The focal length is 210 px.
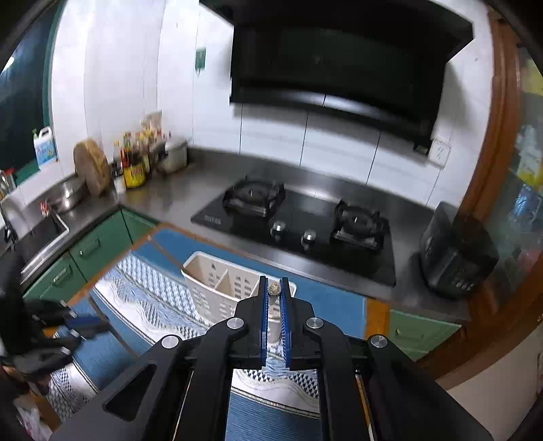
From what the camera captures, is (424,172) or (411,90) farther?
(424,172)

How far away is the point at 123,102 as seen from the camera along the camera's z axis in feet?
2.63

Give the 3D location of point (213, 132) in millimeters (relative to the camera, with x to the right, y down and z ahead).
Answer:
(-311, -543, 1028)

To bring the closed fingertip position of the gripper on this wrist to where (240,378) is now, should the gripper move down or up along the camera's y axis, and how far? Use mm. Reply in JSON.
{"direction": "down", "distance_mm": 239}

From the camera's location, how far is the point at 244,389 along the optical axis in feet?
0.99

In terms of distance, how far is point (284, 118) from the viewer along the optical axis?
862 mm

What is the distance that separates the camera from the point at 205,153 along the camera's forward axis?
109.7 centimetres

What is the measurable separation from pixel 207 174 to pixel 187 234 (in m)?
0.53

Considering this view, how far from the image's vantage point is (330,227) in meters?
0.78

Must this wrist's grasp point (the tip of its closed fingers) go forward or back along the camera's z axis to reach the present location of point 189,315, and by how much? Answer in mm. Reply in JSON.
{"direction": "forward", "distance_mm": 288}

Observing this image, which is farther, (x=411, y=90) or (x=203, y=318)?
(x=411, y=90)

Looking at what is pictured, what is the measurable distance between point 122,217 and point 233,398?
0.95 meters

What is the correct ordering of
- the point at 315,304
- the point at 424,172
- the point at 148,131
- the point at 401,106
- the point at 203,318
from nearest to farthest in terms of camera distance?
the point at 203,318, the point at 315,304, the point at 401,106, the point at 424,172, the point at 148,131

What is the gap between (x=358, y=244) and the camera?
0.70 meters

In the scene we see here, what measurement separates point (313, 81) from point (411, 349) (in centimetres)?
112.7

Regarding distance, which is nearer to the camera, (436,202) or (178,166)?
(436,202)

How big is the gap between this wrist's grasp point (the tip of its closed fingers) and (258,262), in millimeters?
463

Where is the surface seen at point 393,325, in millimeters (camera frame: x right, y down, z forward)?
(412, 315, 560)

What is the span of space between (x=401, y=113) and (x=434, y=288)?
0.66 meters

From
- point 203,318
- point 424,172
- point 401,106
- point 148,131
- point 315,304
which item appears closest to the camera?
point 203,318

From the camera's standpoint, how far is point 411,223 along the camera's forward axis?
855 millimetres

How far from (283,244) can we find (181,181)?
0.66m

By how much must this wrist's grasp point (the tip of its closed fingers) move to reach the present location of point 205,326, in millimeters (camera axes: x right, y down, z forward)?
(-140, 169, 272)

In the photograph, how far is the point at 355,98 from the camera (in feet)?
2.15

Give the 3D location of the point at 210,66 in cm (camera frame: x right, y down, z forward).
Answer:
(-31.3, -85.8, 80.5)

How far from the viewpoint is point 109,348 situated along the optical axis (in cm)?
30.3

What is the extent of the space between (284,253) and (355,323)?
306 mm
